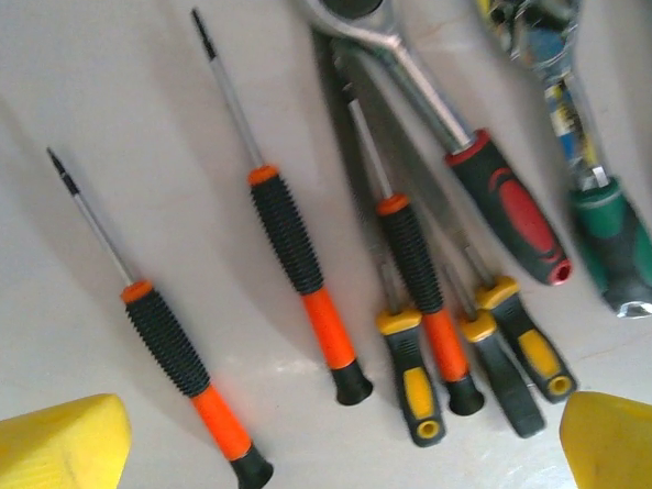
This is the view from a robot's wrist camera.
left or right: gripper position relative to the green-handled ratchet seen at (606, 245) in the image?
Answer: left
Can you tell me whether the gripper should move up or down in the image to get closer to the red-handled ratchet seen at (512, 212)?
Answer: up
Should the gripper move right or left so that it ends up farther from the red-handled ratchet seen at (512, 212)?
Answer: left
